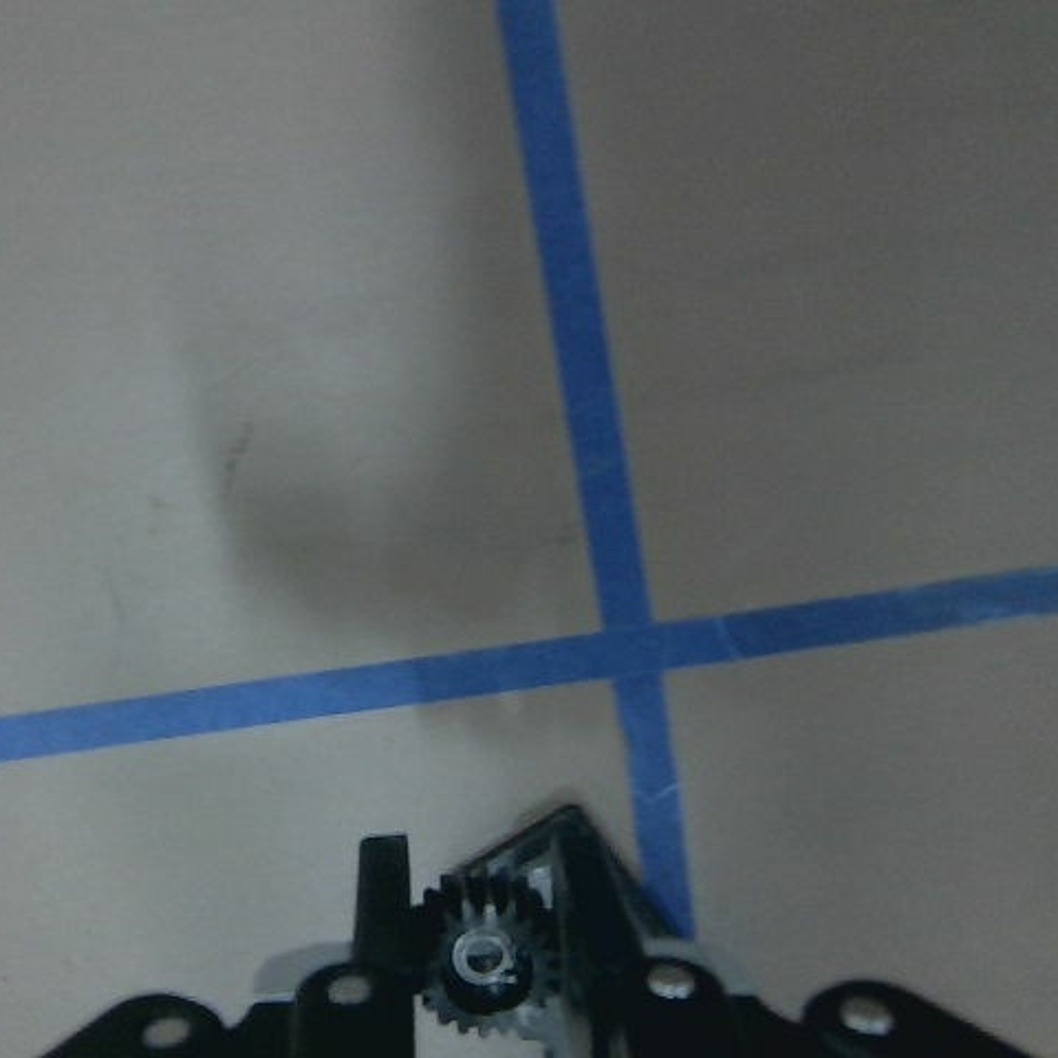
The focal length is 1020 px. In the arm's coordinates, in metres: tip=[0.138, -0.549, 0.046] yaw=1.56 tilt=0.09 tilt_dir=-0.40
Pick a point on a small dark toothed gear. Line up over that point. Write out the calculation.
Small dark toothed gear: at (494, 964)
Going straight down, the gripper lands at: (479, 899)
Gap right in the picture ≈ 0.002 m
Gap up in the picture ≈ -0.006 m
Picture right, in the arm's axes = (cos(yaw), sin(yaw)) = (cos(1.56), sin(1.56)) = (0.011, 1.000)
Picture up, in the arm's axes = (-sin(yaw), cos(yaw)) = (-1.000, 0.011)
Move = gap right * picture right + gap up * picture up = 0.002 * (0.011, 1.000) + (-0.006) * (-1.000, 0.011) = (0.006, 0.002) m
Target = tip + move = (0.138, -0.549) + (0.006, 0.002) = (0.144, -0.547) m
Length of the move = sqrt(0.006^2 + 0.002^2) = 0.006 m
Lined up before the move (within 0.02 m)? 0.006 < 0.02, so yes
